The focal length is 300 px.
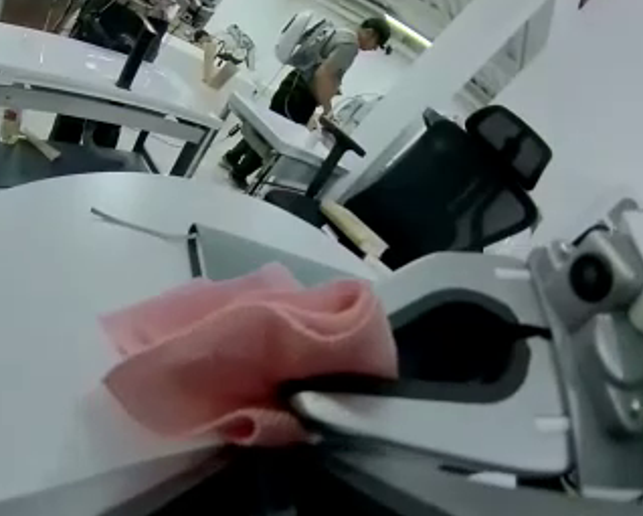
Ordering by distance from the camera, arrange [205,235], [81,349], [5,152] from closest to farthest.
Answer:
1. [81,349]
2. [205,235]
3. [5,152]

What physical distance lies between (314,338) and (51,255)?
0.377 feet

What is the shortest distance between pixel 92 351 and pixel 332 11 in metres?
6.30

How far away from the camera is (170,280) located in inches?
5.39

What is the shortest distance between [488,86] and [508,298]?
210.21 inches

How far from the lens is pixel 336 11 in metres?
4.66

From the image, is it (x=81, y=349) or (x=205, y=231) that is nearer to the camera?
(x=81, y=349)

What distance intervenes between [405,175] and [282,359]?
1230mm

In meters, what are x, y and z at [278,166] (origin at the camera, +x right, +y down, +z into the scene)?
(-0.196, -0.432, 1.410)

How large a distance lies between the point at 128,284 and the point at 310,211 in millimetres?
909

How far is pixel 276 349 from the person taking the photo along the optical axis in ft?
0.29

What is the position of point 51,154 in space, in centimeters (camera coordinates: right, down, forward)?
(-88.5, -38.1, 76.7)

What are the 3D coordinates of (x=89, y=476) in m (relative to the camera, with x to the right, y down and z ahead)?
(-0.068, 0.066, 0.061)

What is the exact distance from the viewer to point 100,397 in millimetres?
80

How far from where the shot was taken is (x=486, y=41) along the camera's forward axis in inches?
63.55

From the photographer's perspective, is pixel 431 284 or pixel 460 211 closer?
pixel 431 284

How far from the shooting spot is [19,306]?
0.08 metres

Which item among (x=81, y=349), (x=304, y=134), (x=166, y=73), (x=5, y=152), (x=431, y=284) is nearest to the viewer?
(x=81, y=349)

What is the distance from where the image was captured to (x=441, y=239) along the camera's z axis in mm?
1122

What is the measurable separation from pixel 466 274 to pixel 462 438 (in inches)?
2.74

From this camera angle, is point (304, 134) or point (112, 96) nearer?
point (112, 96)

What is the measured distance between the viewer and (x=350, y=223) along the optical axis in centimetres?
104.4

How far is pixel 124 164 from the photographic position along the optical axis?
40.30 inches
